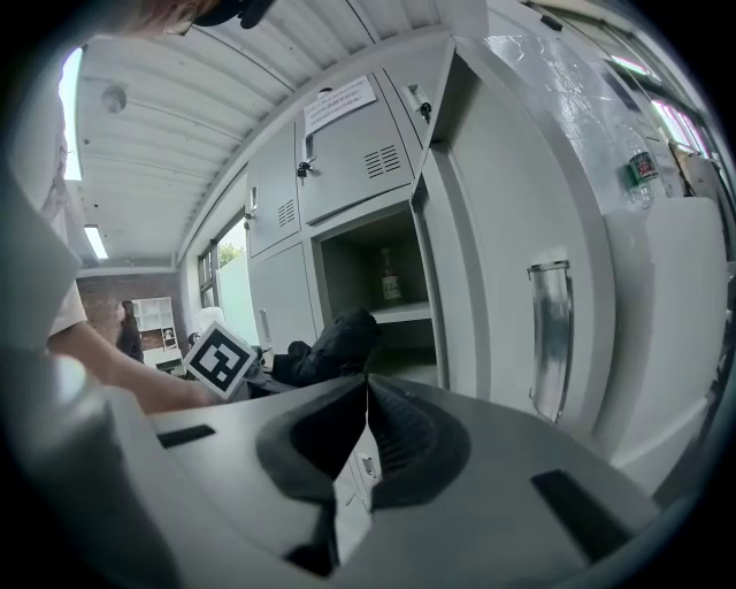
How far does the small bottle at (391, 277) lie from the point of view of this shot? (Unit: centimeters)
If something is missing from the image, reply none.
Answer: 57.2
